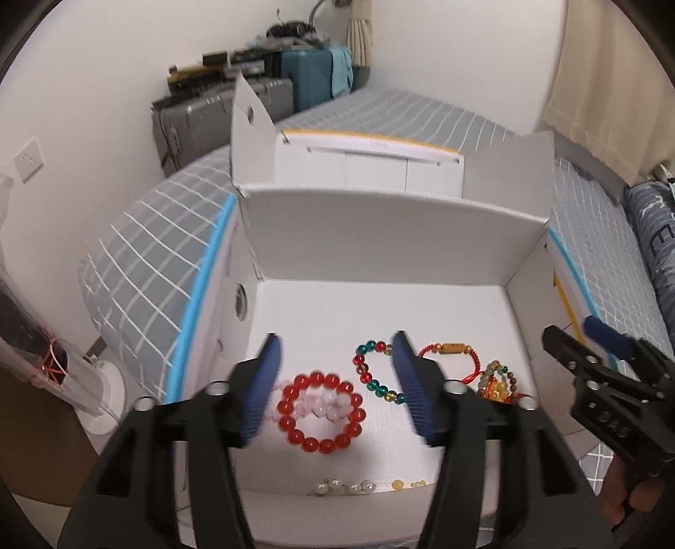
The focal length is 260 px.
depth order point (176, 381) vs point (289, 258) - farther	point (289, 258)
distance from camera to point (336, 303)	0.273 meters
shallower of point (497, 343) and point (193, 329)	point (193, 329)
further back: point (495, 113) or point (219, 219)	point (495, 113)
